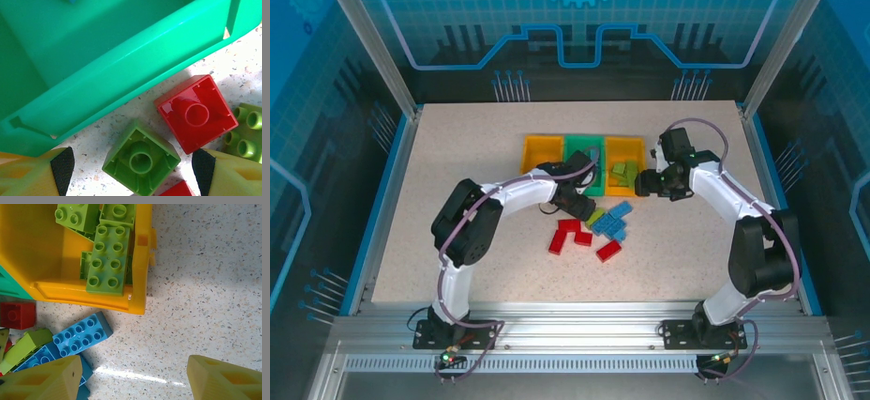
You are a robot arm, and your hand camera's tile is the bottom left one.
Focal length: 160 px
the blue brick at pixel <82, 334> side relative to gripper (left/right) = Left
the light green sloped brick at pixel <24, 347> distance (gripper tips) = 6 in
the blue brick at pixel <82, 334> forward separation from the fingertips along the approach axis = 3 in
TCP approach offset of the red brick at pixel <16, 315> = 4 in
